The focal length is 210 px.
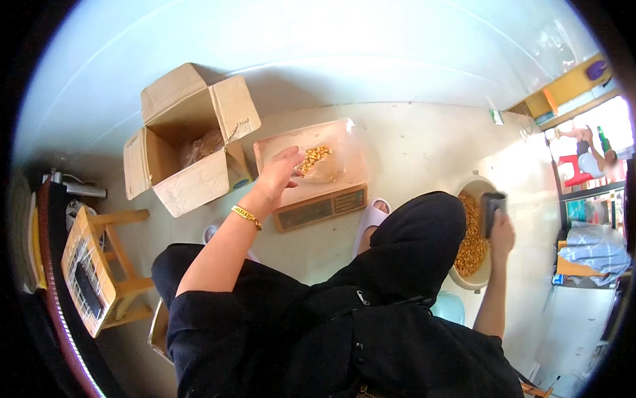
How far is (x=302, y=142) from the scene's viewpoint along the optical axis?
647mm

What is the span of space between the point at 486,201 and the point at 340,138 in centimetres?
47.6

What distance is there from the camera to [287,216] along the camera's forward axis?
2.268ft

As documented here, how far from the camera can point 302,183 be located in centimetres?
63.4

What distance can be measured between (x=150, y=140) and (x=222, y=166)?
0.290 meters

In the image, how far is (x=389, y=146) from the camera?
2.667ft

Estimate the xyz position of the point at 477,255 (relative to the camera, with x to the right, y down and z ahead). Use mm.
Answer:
(553, 191, 545)

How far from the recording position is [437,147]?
83.4 centimetres

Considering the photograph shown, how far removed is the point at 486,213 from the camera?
1.317 ft

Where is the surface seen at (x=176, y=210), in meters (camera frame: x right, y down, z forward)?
(-0.335, 0.025, 0.408)

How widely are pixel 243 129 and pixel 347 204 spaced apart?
428 millimetres

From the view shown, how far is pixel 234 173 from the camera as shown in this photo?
1.876 feet

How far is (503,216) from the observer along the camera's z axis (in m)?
0.328

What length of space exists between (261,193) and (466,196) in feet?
2.178

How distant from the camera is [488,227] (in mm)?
398

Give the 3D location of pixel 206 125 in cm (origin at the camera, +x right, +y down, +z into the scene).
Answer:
(-32.2, -21.3, 51.2)

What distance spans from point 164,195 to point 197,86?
28.9 cm

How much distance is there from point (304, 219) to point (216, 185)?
346 mm
